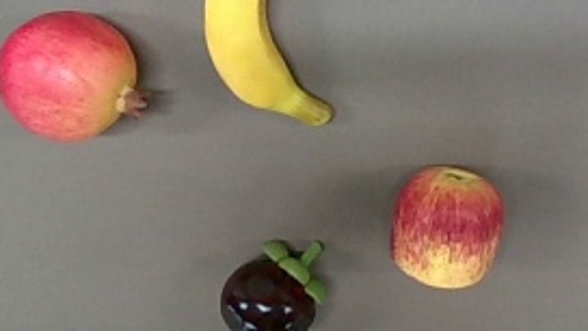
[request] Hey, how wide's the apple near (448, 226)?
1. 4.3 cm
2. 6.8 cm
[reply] 2
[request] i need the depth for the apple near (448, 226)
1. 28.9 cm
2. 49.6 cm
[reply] 2
